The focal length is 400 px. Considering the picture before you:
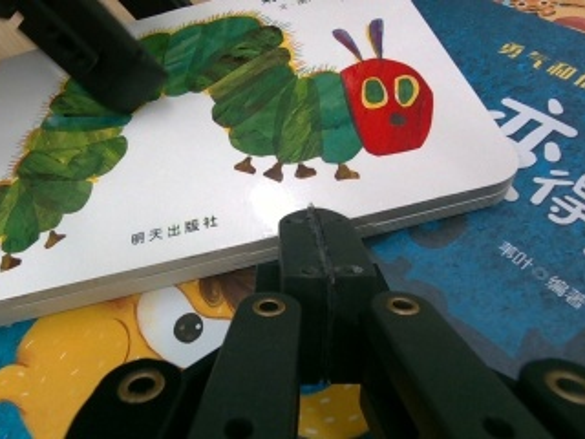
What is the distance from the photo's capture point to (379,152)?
10.2 cm

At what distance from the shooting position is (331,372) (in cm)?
7.4

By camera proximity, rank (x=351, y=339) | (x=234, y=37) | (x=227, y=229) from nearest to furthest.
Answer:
1. (x=351, y=339)
2. (x=227, y=229)
3. (x=234, y=37)

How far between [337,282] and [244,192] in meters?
0.04

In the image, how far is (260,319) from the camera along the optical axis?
63mm

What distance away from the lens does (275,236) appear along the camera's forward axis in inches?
3.68

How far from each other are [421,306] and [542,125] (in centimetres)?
9.2

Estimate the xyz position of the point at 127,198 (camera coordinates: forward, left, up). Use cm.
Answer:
(10.5, 4.4, 0.6)

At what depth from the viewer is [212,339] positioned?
107 millimetres

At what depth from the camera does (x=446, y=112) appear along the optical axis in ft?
0.35

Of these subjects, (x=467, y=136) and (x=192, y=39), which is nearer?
(x=467, y=136)

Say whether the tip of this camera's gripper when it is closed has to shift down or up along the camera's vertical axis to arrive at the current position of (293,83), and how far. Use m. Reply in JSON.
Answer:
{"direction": "up", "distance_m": 0.051}

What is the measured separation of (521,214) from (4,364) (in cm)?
15.5

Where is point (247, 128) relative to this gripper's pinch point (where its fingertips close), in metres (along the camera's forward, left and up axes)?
(0.004, 0.018, 0.033)

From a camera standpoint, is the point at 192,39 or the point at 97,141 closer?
the point at 97,141

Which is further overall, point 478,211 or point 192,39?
point 192,39

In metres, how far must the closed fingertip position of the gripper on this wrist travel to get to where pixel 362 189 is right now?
0.02

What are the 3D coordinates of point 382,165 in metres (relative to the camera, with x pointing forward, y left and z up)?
(0.100, -0.022, 0.013)

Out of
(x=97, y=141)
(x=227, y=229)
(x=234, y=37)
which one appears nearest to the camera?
(x=227, y=229)

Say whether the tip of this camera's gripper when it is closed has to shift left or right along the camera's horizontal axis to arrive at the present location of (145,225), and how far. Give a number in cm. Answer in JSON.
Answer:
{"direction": "left", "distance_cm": 4.2}

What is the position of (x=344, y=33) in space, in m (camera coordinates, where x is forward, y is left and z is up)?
(0.144, -0.019, 0.067)

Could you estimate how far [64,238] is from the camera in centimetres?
10.0

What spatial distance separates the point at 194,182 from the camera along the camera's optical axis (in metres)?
0.10

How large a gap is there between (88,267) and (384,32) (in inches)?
4.80

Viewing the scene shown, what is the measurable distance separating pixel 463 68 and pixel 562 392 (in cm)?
12.2

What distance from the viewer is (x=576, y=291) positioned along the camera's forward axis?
9.9 centimetres

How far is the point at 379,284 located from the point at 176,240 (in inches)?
1.93
